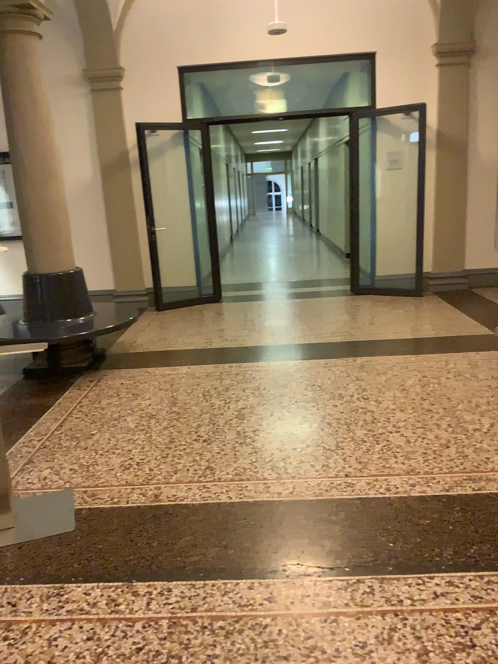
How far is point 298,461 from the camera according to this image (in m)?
3.00

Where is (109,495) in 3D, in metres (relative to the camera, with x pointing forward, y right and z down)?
(2.78, -0.70, 0.86)

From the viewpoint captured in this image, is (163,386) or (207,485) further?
(163,386)

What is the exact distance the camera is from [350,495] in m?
2.64

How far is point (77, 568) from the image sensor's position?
2.22 metres

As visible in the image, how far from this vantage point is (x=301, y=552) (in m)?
2.24

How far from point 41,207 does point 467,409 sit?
3.68 metres

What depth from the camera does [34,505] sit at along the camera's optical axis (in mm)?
2689

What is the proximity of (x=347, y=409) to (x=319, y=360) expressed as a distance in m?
1.03

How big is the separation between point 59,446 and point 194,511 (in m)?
1.19

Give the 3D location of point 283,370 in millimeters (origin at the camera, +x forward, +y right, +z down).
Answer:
(4457, 282, 374)

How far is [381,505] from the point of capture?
254cm

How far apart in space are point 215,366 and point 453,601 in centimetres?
298

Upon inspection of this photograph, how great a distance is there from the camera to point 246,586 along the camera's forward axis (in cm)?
208

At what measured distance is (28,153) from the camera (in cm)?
452

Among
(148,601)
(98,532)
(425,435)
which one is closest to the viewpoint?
(148,601)

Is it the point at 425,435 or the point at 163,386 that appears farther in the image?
the point at 163,386

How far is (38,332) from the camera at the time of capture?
184 inches

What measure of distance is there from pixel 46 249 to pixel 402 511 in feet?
11.9

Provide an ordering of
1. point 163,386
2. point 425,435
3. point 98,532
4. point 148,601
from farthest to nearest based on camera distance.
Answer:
point 163,386, point 425,435, point 98,532, point 148,601

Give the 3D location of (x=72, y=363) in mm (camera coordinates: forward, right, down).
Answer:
(4805, -1531, 336)

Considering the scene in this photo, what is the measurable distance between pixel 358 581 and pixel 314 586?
167 mm
